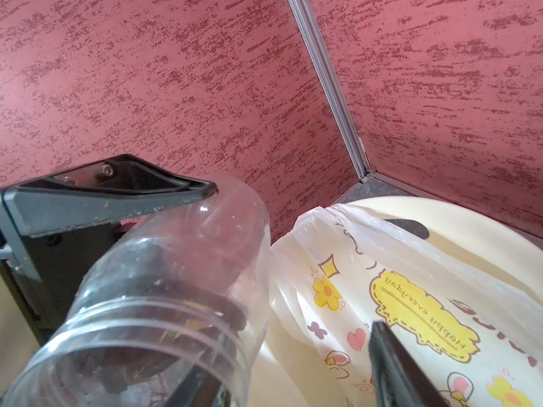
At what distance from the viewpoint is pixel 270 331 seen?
0.26 meters

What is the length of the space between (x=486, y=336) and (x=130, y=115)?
2.167 ft

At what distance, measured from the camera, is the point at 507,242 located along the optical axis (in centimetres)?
16.6

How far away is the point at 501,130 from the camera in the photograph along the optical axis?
0.36m

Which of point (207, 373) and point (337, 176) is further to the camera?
point (337, 176)

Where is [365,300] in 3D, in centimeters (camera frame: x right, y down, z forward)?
(10.3, 9.7, 27.7)

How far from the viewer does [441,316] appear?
238 mm

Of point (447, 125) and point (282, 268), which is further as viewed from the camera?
point (447, 125)

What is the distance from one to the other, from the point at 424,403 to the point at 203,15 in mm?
669

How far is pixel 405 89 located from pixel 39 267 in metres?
0.57

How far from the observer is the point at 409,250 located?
22.0 centimetres

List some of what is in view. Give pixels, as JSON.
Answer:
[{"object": "jar", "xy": [173, 287]}]

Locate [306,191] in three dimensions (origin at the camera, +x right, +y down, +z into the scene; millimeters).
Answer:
(110, -36, 794)

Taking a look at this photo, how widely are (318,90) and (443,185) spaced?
0.39m

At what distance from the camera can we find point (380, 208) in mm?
250

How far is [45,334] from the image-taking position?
15.3 centimetres

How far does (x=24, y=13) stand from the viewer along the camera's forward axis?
1.560 feet

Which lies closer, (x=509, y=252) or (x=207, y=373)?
(x=207, y=373)
